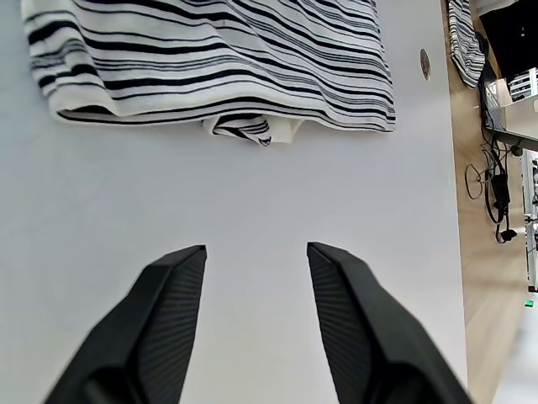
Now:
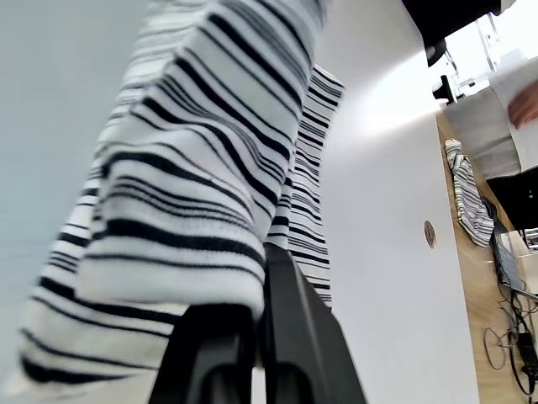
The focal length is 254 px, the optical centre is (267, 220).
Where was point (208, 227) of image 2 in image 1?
moved
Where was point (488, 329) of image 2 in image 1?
[470, 165]
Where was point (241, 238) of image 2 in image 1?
moved
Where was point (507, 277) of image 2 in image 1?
[490, 120]
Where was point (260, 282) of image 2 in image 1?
moved
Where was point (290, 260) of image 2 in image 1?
on the gripper
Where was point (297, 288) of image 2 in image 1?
on the gripper
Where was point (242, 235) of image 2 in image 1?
moved
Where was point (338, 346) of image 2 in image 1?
on the gripper
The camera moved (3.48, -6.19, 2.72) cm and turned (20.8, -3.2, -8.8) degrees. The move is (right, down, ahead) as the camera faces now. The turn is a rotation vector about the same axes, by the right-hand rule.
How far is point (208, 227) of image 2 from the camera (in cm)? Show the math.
Match in image 1: it moved, so can't triangulate
Depth ~ 6.3 cm
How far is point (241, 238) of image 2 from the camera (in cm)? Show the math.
Match in image 1: it moved, so can't triangulate
Depth ~ 6.4 cm
